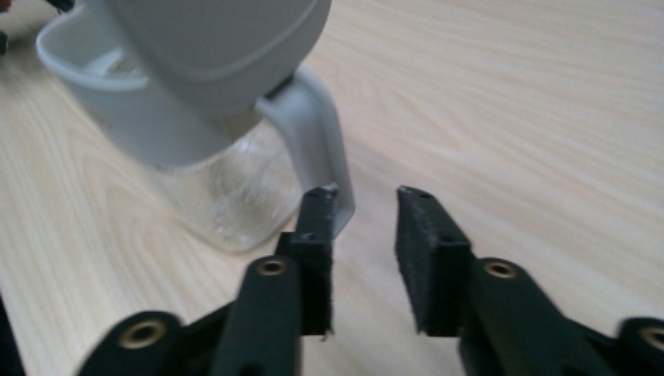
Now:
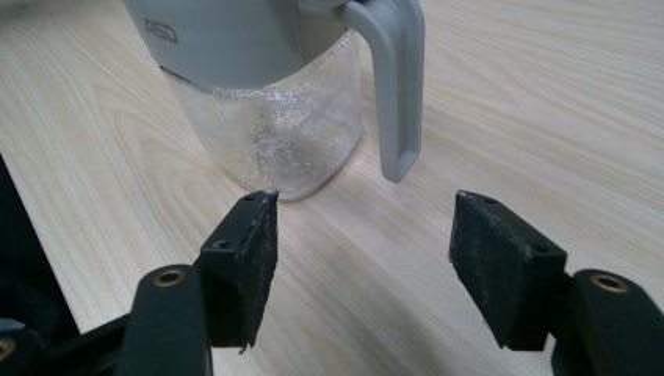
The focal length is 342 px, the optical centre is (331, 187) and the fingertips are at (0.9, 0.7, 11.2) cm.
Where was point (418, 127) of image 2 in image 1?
[348, 186]
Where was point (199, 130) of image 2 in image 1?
[156, 190]
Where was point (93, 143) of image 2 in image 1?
[60, 191]
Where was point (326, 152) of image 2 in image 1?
[276, 202]
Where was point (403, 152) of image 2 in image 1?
[339, 210]
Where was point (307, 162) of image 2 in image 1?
[258, 212]
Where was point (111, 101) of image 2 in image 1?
[82, 147]
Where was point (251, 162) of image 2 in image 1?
[204, 215]
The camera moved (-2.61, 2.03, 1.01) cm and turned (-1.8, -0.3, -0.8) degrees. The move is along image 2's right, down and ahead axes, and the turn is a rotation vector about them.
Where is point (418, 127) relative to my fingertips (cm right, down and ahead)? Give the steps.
In image 1: (348, 186)
Lens distortion: small
Without the rotation = (348, 186) rotated by (1.8, 0.3, 0.8) degrees = (350, 175)
Shift in x = 350 - 418 = -68 px
Pixels from centre = 350 - 331 = 19 px
Depth = (focal length * move right - pixels from centre * move ahead) / shift = (342 * (-2.61) - 19 * 1.01) / (-68) = (-892.62 - 19.19) / (-68) = -911.81 / (-68) = 13.4 cm
Right of the camera = (x - centre x) * depth / focal length = (418 - 331) * 13.4 / 342 = 3.4 cm
Down from the camera = (y - centre y) * depth / focal length = (127 - 187) * 13.4 / 342 = -2.4 cm
From the fingertips = (right, down, depth) - fingertips = (3.4, -2.4, 13.4) - (0.9, 0.7, 11.2) = (2.5, -3.1, 2.2) cm
Is that point where the fingertips would close? no
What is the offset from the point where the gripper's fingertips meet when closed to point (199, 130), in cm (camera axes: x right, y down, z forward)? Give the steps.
In image 1: (156, 190)
Lens distortion: small
Without the rotation = (156, 190) rotated by (1.8, 0.3, 0.8) degrees = (158, 177)
Shift in y = 177 - 130 = 47 px
Pixels from centre = 177 - 187 = -10 px
Depth = (focal length * move down - pixels from centre * move ahead) / shift = (342 * 2.03 - (-10) * 1.01) / 47 = (694.26 - (-10.1)) / 47 = 704.36 / 47 = 15.0 cm
Right of the camera = (x - centre x) * depth / focal length = (199 - 331) * 15.0 / 342 = -5.8 cm
Down from the camera = (y - centre y) * depth / focal length = (130 - 187) * 15.0 / 342 = -2.5 cm
From the fingertips = (right, down, depth) - fingertips = (-5.8, -2.5, 15.0) - (0.9, 0.7, 11.2) = (-6.7, -3.2, 3.8) cm
Is that point where the fingertips would close? no
